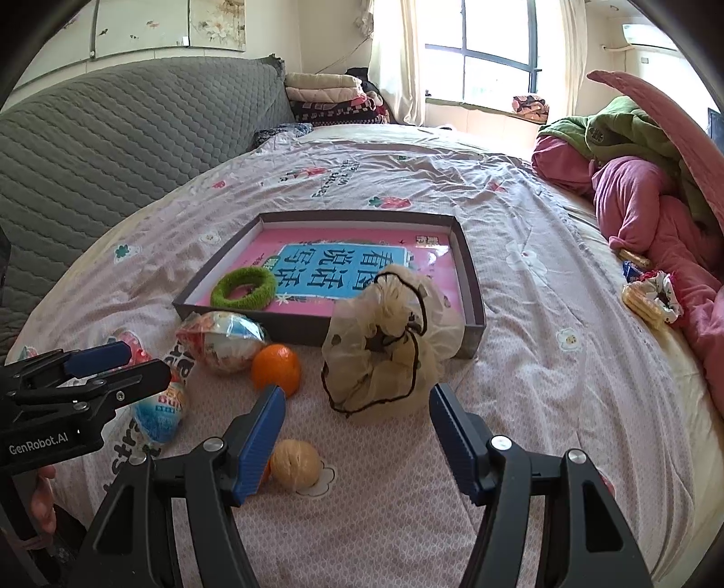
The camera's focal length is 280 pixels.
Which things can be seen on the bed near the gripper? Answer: Shallow box, green ring, sheer scrunchie, orange fruit, round tan item, shiny wrapped packets
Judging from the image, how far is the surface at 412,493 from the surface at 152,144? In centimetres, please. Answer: 107.7
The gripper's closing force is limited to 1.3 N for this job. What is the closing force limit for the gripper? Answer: The closing force limit is 1.3 N.
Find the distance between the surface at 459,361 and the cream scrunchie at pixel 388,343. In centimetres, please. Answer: 7.5
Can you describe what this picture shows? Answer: Black gripper arms with blue tips reach over a bed with a patterned sheet, where a shallow box, a sheer scrunchie, an orange fruit and some wrapped packets are laid out near a bright window.
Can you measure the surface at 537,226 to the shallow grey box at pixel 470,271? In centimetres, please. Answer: 27.2
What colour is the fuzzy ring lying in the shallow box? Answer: The fuzzy ring is green.
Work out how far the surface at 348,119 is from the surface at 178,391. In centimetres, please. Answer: 196.6
